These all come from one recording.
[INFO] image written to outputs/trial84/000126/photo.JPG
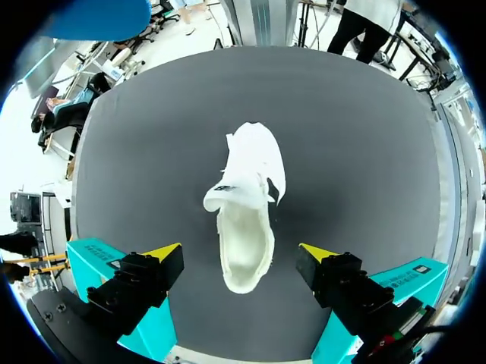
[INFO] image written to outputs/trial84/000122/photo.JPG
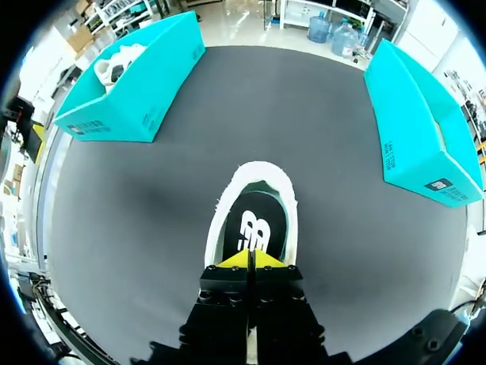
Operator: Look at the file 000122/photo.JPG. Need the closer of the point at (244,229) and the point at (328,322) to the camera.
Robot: point at (244,229)
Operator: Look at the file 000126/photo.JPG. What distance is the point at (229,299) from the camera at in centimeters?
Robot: 29.7
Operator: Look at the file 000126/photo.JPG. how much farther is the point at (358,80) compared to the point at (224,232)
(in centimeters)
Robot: 7.9
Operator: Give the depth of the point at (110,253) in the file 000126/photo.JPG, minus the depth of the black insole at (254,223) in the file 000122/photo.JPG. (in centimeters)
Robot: 18.5
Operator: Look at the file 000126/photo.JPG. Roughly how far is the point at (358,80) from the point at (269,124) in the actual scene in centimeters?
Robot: 34.8
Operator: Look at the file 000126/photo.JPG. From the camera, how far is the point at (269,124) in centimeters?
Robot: 32.5
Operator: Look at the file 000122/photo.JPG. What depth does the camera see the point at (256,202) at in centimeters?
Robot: 13.5
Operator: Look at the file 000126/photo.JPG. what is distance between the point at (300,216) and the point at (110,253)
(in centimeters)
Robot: 51.0
